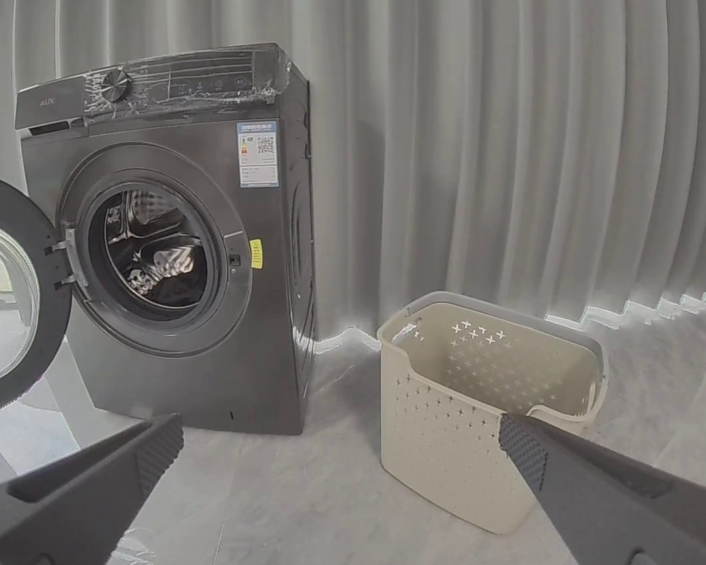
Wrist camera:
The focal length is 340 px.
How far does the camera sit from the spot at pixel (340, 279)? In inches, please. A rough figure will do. approximately 45 in
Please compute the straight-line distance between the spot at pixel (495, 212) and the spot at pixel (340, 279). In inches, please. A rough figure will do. approximately 22 in
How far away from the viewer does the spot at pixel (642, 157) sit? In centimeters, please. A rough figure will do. approximately 97 cm
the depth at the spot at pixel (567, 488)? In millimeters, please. approximately 74 mm
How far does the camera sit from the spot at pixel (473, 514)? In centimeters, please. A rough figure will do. approximately 58 cm
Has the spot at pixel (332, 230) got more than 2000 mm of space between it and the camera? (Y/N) N
